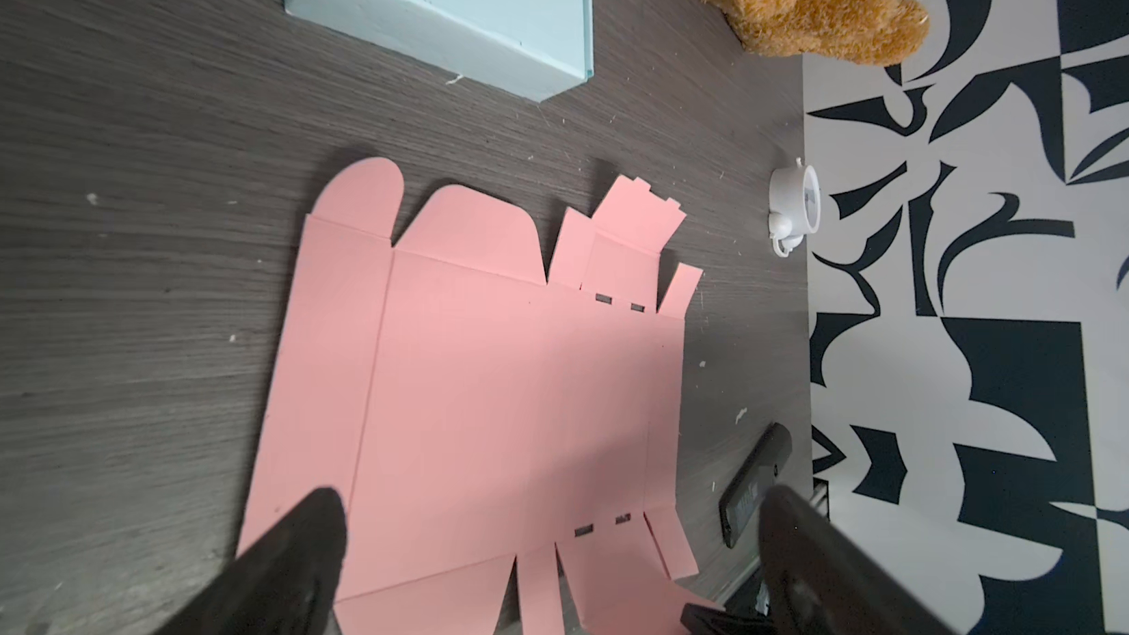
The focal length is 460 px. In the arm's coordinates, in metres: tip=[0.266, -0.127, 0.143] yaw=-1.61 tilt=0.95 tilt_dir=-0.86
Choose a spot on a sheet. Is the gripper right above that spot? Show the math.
Sheet: pixel (498, 387)
Spot straight below the gripper: (304, 419)
Offset right in the image ≈ 0.103 m
Offset up in the image ≈ 0.001 m
Image right, in the arm's axes = (cos(yaw), sin(yaw)) = (cos(-1.61), sin(-1.61)) = (-0.039, -0.999)
Image up, in the arm's axes = (-sin(yaw), cos(yaw)) = (0.999, -0.039)
Move = offset right * image right + offset up * image up = 0.103 * (-0.039, -0.999) + 0.001 * (0.999, -0.039) = (-0.003, -0.103) m
New position = tip + move = (0.266, -0.127) + (-0.003, -0.103) = (0.263, -0.230) m
Length of the move = sqrt((-0.003)^2 + (-0.103)^2) = 0.103 m
Lined up (within 0.02 m)? 0.103 >= 0.02, so no
